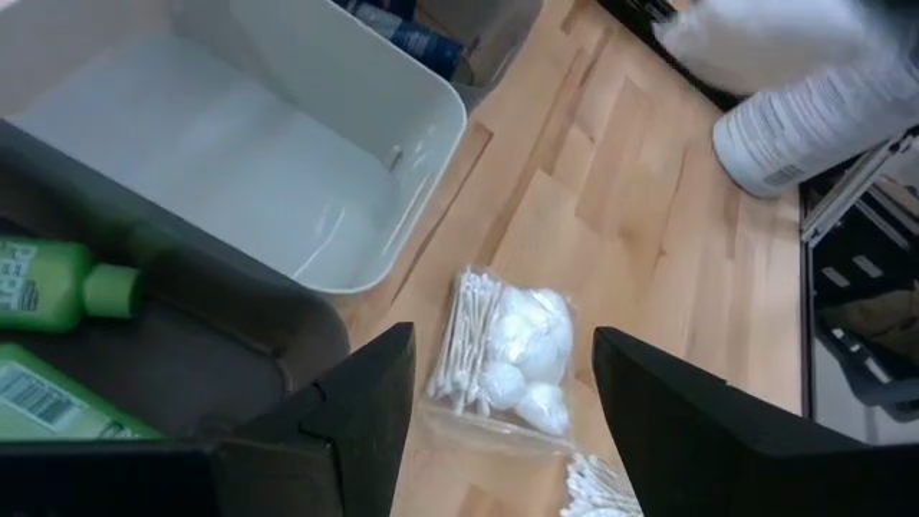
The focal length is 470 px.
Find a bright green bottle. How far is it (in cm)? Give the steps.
Location: (59, 289)
Edges: (63, 332), (71, 243)
Size in the image = sqrt((71 - 63)**2 + (332 - 243)**2) = 89 px
Actual size ~ 3.5 cm
Depth = focal length * actual size / size in the image = 470 * 3.5 / 89 = 18.5 cm
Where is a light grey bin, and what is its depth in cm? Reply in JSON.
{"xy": [490, 23], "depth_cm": 35.9}
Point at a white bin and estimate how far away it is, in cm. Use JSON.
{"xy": [240, 105], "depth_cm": 27.6}
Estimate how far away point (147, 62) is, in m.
0.26
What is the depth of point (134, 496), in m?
0.04
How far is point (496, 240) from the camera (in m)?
0.33
